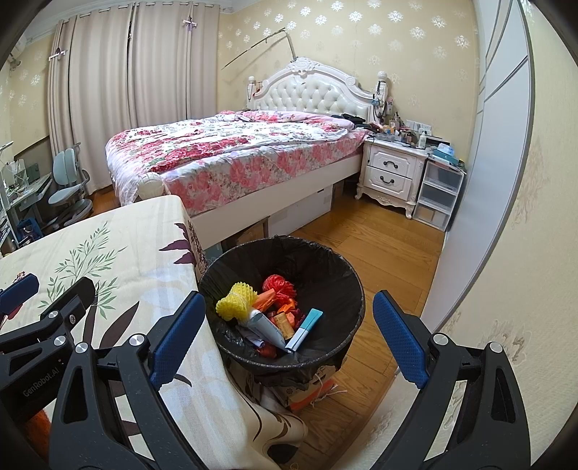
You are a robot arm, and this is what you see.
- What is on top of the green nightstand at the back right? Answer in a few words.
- The nightstand is white, with assorted clutter on top.
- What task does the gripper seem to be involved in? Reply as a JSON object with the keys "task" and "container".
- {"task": "putting small items into or taking them out of a container", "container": "round black bin"}
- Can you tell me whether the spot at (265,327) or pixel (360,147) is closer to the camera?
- The nearer one is the spot at (265,327).
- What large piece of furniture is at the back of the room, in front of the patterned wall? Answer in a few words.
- A bed
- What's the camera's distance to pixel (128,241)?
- Pixel (128,241) sits about 12.5 inches away.
